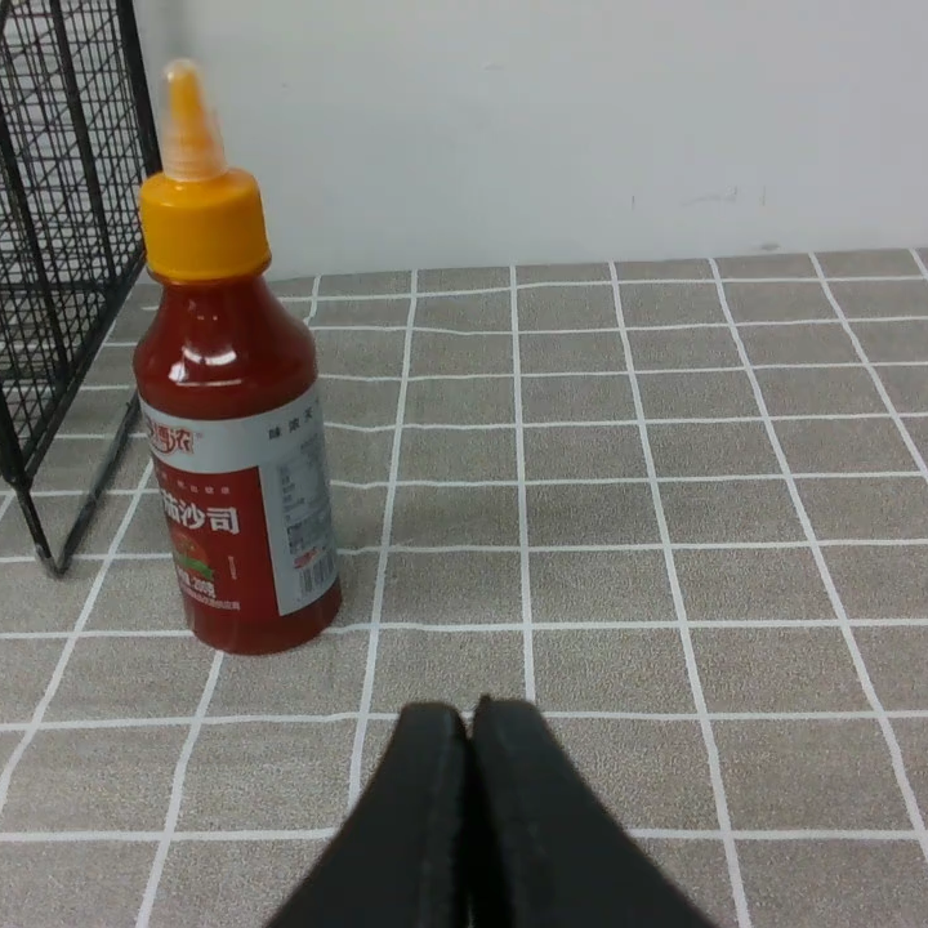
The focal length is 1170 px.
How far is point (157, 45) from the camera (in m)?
0.537
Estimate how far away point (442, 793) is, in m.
0.094
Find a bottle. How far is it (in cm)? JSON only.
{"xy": [226, 349], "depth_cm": 31.3}
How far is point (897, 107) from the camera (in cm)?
53.9
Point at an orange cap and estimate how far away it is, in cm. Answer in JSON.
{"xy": [203, 201], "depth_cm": 29.5}
